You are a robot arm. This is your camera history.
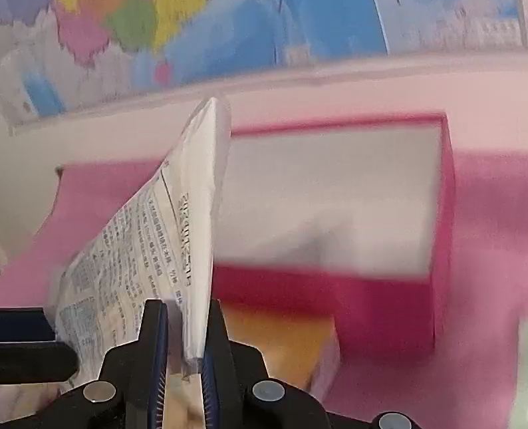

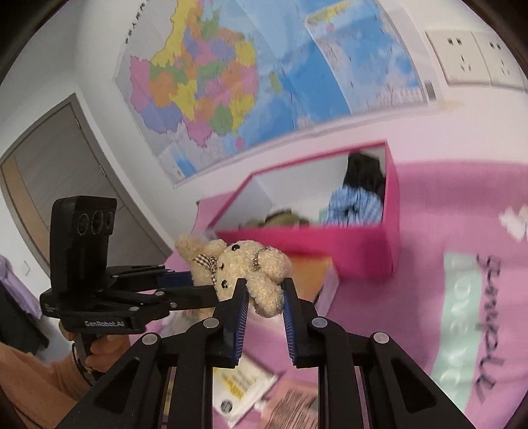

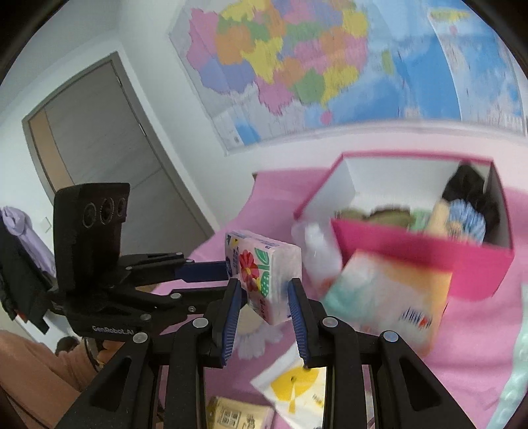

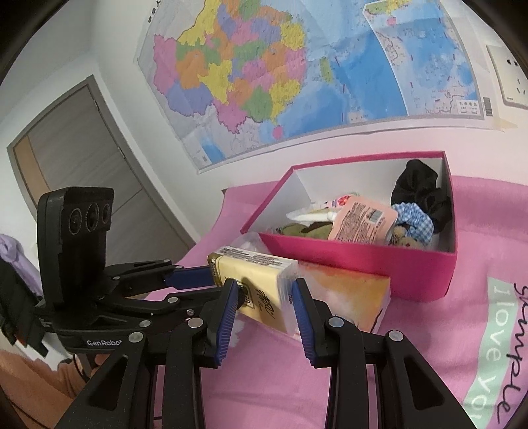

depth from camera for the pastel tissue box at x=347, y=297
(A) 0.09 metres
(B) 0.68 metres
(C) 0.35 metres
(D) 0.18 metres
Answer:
(D)
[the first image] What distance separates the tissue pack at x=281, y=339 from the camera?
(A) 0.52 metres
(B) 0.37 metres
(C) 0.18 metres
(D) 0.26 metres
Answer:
(D)
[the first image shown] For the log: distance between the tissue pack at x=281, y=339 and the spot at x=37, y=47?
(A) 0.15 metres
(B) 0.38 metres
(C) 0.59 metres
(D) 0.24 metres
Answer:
(C)
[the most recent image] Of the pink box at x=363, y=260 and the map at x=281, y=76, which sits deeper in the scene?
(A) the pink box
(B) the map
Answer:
(B)
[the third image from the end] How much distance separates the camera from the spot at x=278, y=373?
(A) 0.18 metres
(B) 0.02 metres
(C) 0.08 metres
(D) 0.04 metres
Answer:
(A)
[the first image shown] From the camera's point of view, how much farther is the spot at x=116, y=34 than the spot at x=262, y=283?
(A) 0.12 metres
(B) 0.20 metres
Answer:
(B)
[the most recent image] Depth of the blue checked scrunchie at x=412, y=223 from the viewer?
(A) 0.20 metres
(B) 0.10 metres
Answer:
(A)
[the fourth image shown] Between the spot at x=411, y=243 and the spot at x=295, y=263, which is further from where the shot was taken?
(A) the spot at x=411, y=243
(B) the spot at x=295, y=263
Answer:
(A)
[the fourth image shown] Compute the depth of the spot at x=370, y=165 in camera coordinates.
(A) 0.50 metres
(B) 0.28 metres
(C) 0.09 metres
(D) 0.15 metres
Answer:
(B)
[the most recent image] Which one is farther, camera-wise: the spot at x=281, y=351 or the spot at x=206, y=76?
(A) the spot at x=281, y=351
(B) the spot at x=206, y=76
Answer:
(B)
